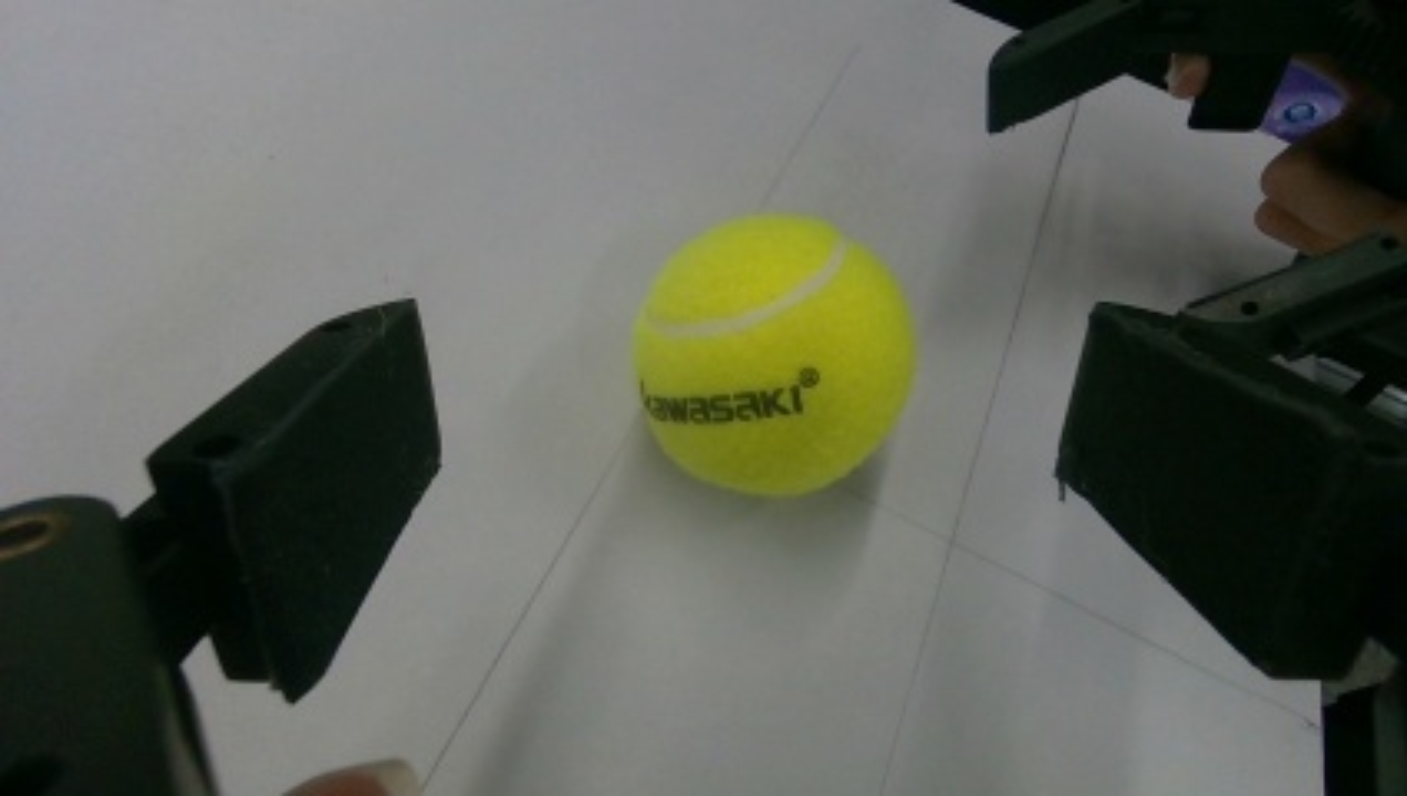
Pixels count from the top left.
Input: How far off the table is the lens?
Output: 17.8 centimetres
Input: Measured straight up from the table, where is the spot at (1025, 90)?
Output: 6.3 centimetres
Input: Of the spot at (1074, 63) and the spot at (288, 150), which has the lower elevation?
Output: The spot at (288, 150)
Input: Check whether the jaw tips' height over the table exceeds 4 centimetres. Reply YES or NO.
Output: YES
